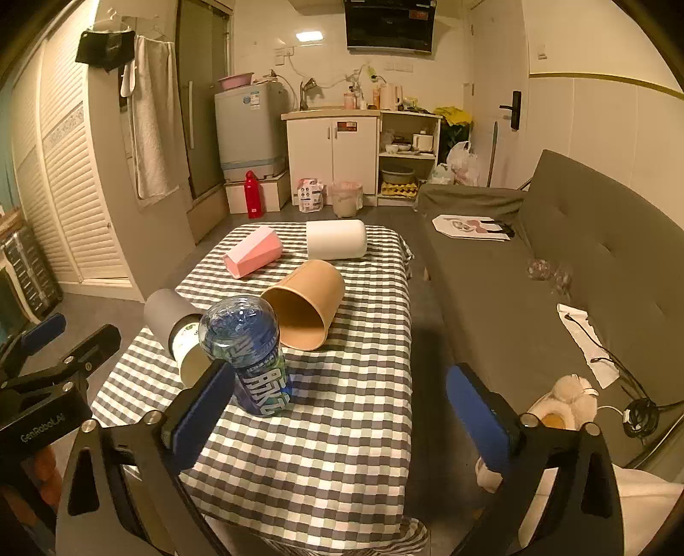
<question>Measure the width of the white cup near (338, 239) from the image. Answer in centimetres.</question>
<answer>6.7 cm</answer>
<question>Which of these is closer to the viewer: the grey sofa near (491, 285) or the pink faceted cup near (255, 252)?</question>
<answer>the pink faceted cup</answer>
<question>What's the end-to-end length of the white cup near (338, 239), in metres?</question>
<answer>0.102 m</answer>
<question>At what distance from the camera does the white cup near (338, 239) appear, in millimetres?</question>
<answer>438 mm</answer>
